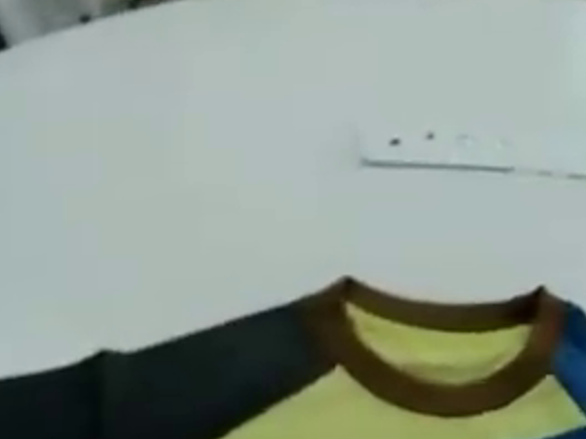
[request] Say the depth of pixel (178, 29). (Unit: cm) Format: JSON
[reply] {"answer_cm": 72.0}
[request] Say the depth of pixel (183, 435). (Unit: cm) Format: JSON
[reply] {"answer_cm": 21.2}
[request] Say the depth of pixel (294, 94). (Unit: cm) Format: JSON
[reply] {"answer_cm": 47.3}
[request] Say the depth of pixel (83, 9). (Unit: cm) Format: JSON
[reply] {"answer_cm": 261.7}
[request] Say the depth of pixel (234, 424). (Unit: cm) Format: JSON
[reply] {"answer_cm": 21.5}
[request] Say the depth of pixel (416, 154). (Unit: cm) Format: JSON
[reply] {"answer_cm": 37.2}
